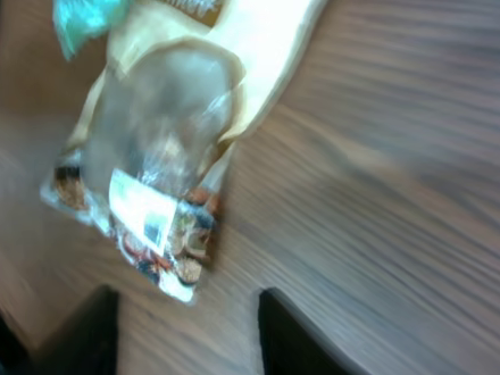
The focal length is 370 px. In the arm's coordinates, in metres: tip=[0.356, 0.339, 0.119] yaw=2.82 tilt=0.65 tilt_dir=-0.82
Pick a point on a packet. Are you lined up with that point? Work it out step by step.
Packet: at (208, 40)
Where the gripper would land if lowered vertically: (330, 210)
Offset right in the image ≈ -0.062 m
Offset up in the image ≈ 0.091 m
Image right, in the arm's axes = (cos(yaw), sin(yaw)) = (cos(2.82), sin(2.82)) = (-0.949, 0.316)
Image up, in the arm's axes = (-sin(yaw), cos(yaw)) = (-0.316, -0.949)
Move = offset right * image right + offset up * image up = -0.062 * (-0.949, 0.316) + 0.091 * (-0.316, -0.949) = (0.030, -0.106) m
New position = tip + move = (0.356, 0.339) + (0.030, -0.106) = (0.386, 0.233) m
Length of the move = sqrt(0.030^2 + (-0.106)^2) = 0.110 m
Lined up (within 0.02 m)? 0.110 >= 0.02, so no
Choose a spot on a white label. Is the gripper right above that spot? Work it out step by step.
White label: at (142, 207)
Where the gripper would land if lowered vertically: (330, 210)
Offset right in the image ≈ -0.101 m
Offset up in the image ≈ -0.004 m
Image right, in the arm's axes = (cos(yaw), sin(yaw)) = (cos(2.82), sin(2.82)) = (-0.949, 0.316)
Image up, in the arm's axes = (-sin(yaw), cos(yaw)) = (-0.316, -0.949)
Move = offset right * image right + offset up * image up = -0.101 * (-0.949, 0.316) + (-0.004) * (-0.316, -0.949) = (0.097, -0.028) m
New position = tip + move = (0.356, 0.339) + (0.097, -0.028) = (0.453, 0.311) m
Length of the move = sqrt(0.097^2 + (-0.028)^2) = 0.101 m
Lined up (within 0.02 m)? 0.101 >= 0.02, so no
